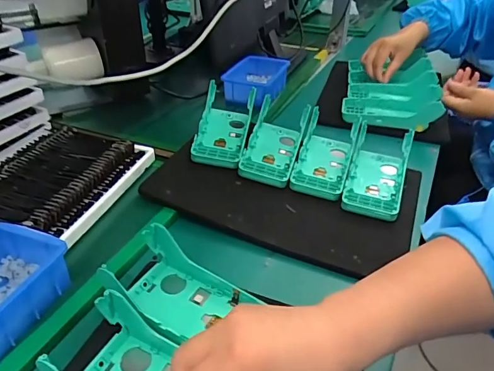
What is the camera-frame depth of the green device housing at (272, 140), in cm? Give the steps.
Edge pixels: (307, 104), (280, 188)
True size across the view ≈ 13.3 cm
Size in pixels = √((307 - 280)² + (188 - 104)²) = 88 px
Focal length ≈ 410 px
Distance = focal length · true size / size in pixels = 410 · 13.3 / 88 = 62.0 cm
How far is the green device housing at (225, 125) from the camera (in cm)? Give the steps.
Edge pixels: (214, 80), (194, 162)
True size across the view ≈ 13.1 cm
Size in pixels = √((214 - 194)² + (162 - 80)²) = 84 px
Distance = focal length · true size / size in pixels = 410 · 13.1 / 84 = 63.9 cm
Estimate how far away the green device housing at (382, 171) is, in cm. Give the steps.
Edge pixels: (365, 121), (347, 211)
True size across the view ≈ 13.0 cm
Size in pixels = √((365 - 347)² + (211 - 121)²) = 92 px
Distance = focal length · true size / size in pixels = 410 · 13.0 / 92 = 57.9 cm
